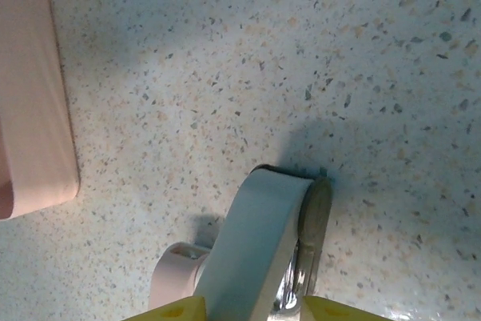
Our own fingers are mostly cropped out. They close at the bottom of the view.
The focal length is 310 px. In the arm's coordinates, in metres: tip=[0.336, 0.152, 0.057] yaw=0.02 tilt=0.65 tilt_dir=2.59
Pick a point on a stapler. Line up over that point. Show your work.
Stapler: pixel (251, 256)
Spot straight below the gripper: (252, 311)
Gap right in the picture ≈ -0.005 m
Gap up in the picture ≈ 0.014 m
Picture right, in the arm's axes = (cos(yaw), sin(yaw)) = (cos(0.02), sin(0.02)) = (1.000, 0.020)
Picture up, in the arm's axes = (-sin(yaw), cos(yaw)) = (-0.020, 1.000)
Move = gap right × picture right + gap up × picture up = -0.005 × (1.000, 0.020) + 0.014 × (-0.020, 1.000) = (-0.005, 0.014) m
New position = tip + move = (0.336, 0.152) + (-0.005, 0.014) = (0.331, 0.166) m
Length of the move = √((-0.005)² + 0.014²) = 0.015 m
Lined up before the move (within 0.02 m)? 0.015 < 0.02, so yes
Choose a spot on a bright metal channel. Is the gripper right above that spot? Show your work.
Bright metal channel: pixel (288, 286)
Spot straight below the gripper: (252, 311)
Gap right in the picture ≈ -0.005 m (as if seen from straight overhead; perspective puts the point's pixel right of the landing spot)
Gap up in the picture ≈ -0.006 m (as if seen from straight overhead; perspective puts the point's pixel above the landing spot)
Picture right, in the arm's axes = (cos(yaw), sin(yaw)) = (cos(0.02), sin(0.02)) = (1.000, 0.020)
Picture up, in the arm's axes = (-sin(yaw), cos(yaw)) = (-0.020, 1.000)
Move = gap right × picture right + gap up × picture up = -0.005 × (1.000, 0.020) + (-0.006) × (-0.020, 1.000) = (-0.005, -0.006) m
New position = tip + move = (0.336, 0.152) + (-0.005, -0.006) = (0.331, 0.146) m
Length of the move = √((-0.005)² + (-0.006)²) = 0.008 m
Lined up (within 0.02 m)? 0.008 < 0.02, so yes
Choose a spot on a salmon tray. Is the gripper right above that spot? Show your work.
Salmon tray: pixel (31, 120)
Spot straight below the gripper: (252, 311)
Gap right in the picture ≈ -0.174 m
Gap up in the picture ≈ 0.069 m
Picture right, in the arm's axes = (cos(yaw), sin(yaw)) = (cos(0.02), sin(0.02)) = (1.000, 0.020)
Picture up, in the arm's axes = (-sin(yaw), cos(yaw)) = (-0.020, 1.000)
Move = gap right × picture right + gap up × picture up = -0.174 × (1.000, 0.020) + 0.069 × (-0.020, 1.000) = (-0.175, 0.066) m
New position = tip + move = (0.336, 0.152) + (-0.175, 0.066) = (0.161, 0.218) m
Length of the move = √((-0.175)² + 0.066²) = 0.187 m
Lined up (within 0.02 m)? 0.187 ≥ 0.02, so no
